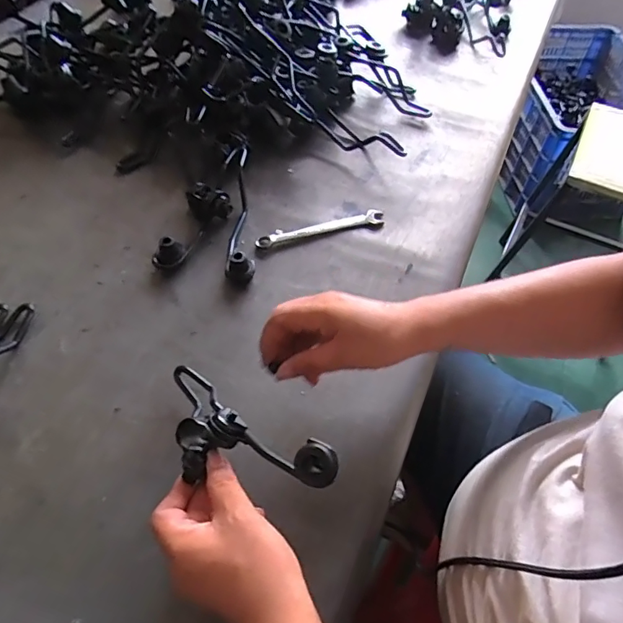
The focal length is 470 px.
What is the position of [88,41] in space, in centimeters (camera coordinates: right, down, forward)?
(-32.4, -39.5, 71.8)

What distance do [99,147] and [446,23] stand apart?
2.057ft

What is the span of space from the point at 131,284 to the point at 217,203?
0.141 m

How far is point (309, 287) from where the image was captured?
21.81 inches

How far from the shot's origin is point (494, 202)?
1580 millimetres

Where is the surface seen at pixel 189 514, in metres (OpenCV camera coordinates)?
(-0.094, 0.158, 0.373)

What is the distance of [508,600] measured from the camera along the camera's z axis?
325 mm

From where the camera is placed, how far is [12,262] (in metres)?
0.581

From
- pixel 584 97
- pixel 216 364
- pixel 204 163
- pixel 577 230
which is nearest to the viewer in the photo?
pixel 216 364

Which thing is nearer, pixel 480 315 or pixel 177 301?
pixel 480 315

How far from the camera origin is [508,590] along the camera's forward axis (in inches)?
12.92

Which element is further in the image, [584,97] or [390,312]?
[584,97]

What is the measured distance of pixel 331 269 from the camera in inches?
22.37

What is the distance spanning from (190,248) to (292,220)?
133mm

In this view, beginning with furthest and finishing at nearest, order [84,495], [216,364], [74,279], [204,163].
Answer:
[204,163] > [74,279] > [216,364] > [84,495]

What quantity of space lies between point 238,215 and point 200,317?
0.156 metres

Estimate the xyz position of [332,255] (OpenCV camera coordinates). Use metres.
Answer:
(0.026, -0.068, 0.577)

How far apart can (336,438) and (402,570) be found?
0.467 metres

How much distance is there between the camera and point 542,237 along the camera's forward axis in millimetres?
1420

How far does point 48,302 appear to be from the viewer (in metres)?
0.546

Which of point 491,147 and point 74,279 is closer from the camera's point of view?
point 74,279

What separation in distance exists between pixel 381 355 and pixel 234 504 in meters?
0.164

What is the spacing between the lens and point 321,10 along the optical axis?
2.657 feet
